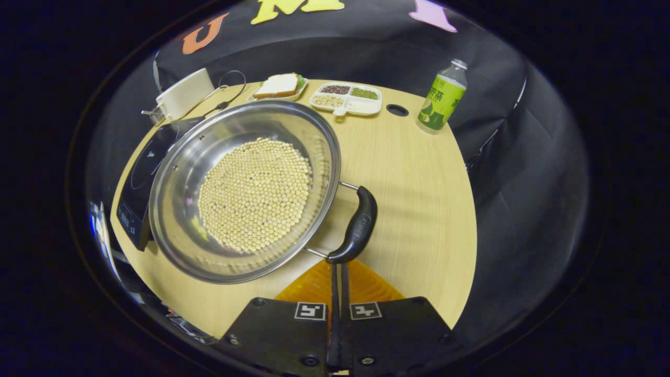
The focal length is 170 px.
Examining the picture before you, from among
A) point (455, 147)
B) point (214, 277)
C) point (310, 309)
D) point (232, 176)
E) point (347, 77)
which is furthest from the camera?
point (347, 77)

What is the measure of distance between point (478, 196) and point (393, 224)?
0.707m

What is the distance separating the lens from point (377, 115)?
1.077 feet

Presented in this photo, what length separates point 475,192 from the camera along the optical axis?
62.3cm

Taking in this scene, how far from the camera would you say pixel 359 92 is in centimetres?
36.5

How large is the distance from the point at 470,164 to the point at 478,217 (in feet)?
1.162

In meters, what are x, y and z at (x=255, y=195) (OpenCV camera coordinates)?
(-0.107, 0.004, 0.206)

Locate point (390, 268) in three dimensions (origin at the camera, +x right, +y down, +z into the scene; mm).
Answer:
(65, 104, 179)

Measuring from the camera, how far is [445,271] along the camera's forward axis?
171 millimetres

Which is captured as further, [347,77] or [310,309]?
[347,77]

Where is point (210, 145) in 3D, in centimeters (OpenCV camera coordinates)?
(-21.2, -9.0, 21.4)

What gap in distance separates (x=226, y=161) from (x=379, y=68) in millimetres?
592

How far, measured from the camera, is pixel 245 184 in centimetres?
21.3

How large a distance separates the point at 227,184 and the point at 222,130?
0.106 metres

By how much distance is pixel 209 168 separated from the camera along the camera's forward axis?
0.219 meters

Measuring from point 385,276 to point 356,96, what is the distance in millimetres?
425

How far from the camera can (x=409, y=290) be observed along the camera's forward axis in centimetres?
16.2

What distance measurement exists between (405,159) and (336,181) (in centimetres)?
18.2

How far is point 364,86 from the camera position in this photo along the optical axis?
1.263 feet

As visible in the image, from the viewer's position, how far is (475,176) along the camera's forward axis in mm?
646

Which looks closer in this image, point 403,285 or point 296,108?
point 403,285

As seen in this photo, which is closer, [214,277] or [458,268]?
[214,277]

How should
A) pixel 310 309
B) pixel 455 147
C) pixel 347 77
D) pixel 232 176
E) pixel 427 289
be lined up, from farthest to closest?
pixel 347 77 > pixel 455 147 > pixel 232 176 > pixel 427 289 > pixel 310 309
